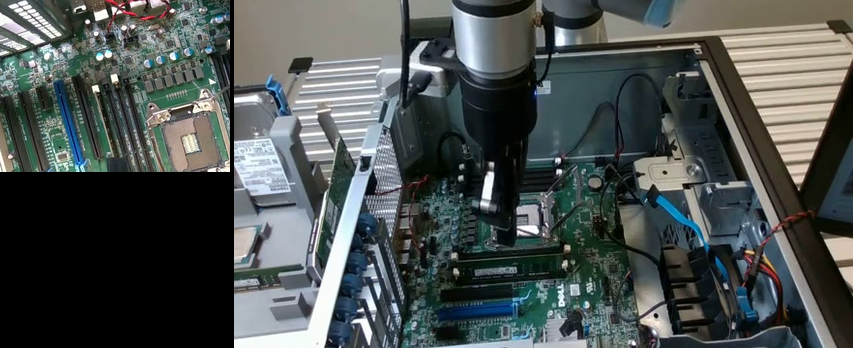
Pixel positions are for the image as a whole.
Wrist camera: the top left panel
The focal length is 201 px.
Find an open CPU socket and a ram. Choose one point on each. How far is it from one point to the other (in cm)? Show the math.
Open CPU socket: at (188, 140), depth ≈ 20.7 cm
Ram: at (102, 112), depth ≈ 20.8 cm
Offset in the image plane ≈ 9.4 cm
Depth offset = 20.8 - 20.7 = 0.1 cm
Total distance = sqrt(offset in the image plane^2 + depth offset^2) = sqrt(9.4^2 + 0.1^2) = 9.4 cm
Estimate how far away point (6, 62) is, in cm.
22.3
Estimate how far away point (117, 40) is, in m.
0.213
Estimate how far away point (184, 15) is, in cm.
20.7
